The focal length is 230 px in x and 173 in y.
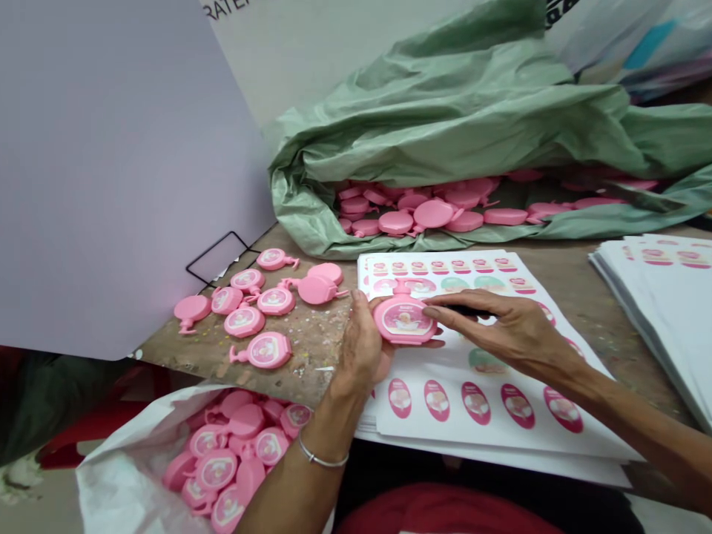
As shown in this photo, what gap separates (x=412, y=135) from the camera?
14.46 inches

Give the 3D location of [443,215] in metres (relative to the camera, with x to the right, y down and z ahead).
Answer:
(0.153, -0.125, 0.449)

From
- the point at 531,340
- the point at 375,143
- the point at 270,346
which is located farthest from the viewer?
the point at 375,143

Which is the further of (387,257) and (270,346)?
(387,257)

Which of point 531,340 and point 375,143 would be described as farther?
point 375,143

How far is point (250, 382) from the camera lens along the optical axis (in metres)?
0.32

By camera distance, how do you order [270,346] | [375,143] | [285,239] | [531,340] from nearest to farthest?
1. [531,340]
2. [270,346]
3. [375,143]
4. [285,239]

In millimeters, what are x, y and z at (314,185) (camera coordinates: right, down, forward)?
(-94, -243, 505)

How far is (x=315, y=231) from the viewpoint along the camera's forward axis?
0.45 metres

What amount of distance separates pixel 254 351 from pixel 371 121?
52.6cm

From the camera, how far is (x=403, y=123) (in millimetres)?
408

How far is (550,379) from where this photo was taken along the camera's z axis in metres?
0.20

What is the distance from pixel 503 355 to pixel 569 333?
0.19 m

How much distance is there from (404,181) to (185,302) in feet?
1.69

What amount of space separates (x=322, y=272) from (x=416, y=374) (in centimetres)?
24.7

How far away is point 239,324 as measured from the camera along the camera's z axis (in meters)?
0.36

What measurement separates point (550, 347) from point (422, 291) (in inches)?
7.77

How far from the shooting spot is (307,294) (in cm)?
39.2

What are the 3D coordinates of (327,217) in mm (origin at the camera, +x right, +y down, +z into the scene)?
(-61, -135, 469)

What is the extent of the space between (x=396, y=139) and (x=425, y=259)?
0.26m

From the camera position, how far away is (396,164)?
0.43m

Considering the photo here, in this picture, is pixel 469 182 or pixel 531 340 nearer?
pixel 531 340

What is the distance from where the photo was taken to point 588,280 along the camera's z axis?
42.4cm
